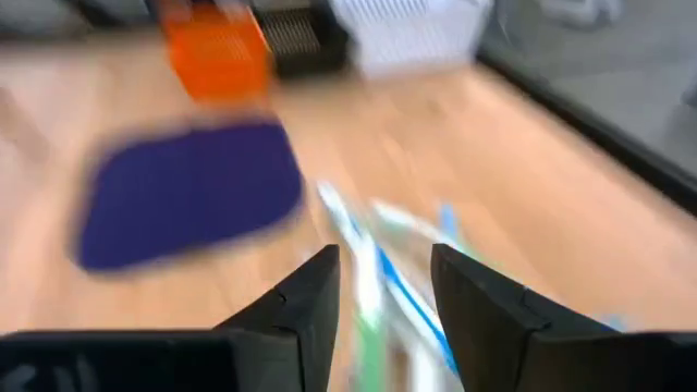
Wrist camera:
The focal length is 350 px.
the orange basket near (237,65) offset left or right of the gripper (mm; use signs: + is left) = 140
Vertical direction from the tool axis to the orange basket in wrist view = up
